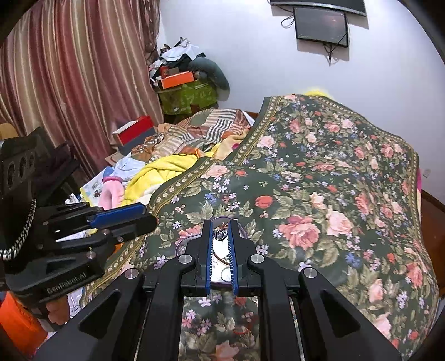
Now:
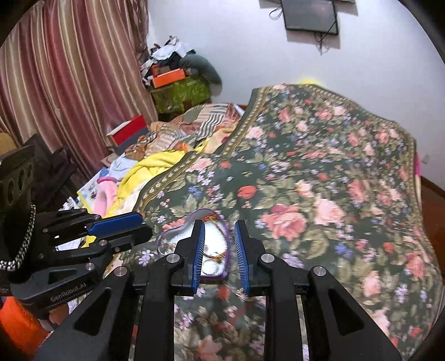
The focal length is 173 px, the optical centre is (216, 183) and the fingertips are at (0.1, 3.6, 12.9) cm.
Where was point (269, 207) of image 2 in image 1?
[286, 217]
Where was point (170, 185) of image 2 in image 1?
[185, 191]
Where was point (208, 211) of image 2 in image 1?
[225, 219]
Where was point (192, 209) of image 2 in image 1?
[208, 216]
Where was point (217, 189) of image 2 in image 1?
[233, 197]
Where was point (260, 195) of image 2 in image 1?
[277, 205]
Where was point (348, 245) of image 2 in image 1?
[357, 255]
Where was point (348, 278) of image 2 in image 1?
[355, 285]
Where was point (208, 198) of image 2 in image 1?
[225, 206]
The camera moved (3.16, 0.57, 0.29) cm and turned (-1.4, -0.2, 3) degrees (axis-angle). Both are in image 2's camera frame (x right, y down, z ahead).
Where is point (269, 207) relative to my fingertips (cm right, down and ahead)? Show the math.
In image 1: (286, 217)
Lens distortion: too large to triangulate
Depth ≈ 24.0 cm
Right of the camera ≈ 7.7 cm
Down from the camera ≈ 3.4 cm
Offset = (right, down, depth) - fingertips = (7.7, 3.4, 24.0) - (0.1, 3.6, 12.9) = (7.6, -0.2, 11.1) cm
If I closed now, would that point be between the fingertips? no
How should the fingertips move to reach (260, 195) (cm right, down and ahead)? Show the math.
In image 1: (277, 205)
Lens distortion: too large to triangulate
Depth ≈ 25.6 cm
Right of the camera ≈ 6.7 cm
Down from the camera ≈ 1.8 cm
Offset = (right, down, depth) - fingertips = (6.7, 1.8, 25.6) - (0.1, 3.6, 12.9) = (6.6, -1.8, 12.7) cm
If I closed now, would that point be between the fingertips? no
